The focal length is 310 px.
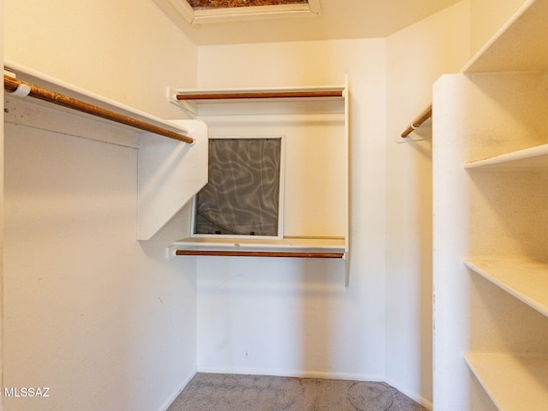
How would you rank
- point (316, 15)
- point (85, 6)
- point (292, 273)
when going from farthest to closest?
point (292, 273), point (316, 15), point (85, 6)

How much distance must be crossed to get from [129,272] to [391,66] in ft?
6.46

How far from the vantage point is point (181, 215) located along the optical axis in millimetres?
2019

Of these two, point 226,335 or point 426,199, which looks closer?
point 426,199

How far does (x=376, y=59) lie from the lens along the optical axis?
206 cm

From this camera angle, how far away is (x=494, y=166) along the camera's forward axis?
3.39 ft

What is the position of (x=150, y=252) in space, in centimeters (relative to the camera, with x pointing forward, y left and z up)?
(165, 65, -25)

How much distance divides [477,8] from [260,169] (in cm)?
149

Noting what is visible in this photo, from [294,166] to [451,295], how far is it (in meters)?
1.27

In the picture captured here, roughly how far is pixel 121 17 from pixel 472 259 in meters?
1.77

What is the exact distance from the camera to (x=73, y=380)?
3.81 feet

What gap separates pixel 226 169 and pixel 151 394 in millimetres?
1393

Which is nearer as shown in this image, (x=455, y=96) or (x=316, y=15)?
(x=455, y=96)

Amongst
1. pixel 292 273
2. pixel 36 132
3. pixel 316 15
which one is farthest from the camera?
pixel 292 273

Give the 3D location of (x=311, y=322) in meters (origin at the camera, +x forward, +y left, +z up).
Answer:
(2.16, -0.26, -0.81)

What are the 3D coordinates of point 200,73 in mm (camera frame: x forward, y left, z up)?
(2237, 527, 949)

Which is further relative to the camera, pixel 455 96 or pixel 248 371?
pixel 248 371

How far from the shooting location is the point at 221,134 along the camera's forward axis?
2.21m

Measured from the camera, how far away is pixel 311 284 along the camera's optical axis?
215cm

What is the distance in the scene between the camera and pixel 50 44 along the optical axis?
105 cm

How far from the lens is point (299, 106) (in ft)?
6.91

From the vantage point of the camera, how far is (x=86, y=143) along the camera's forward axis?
1.20 m

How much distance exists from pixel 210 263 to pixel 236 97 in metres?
1.15
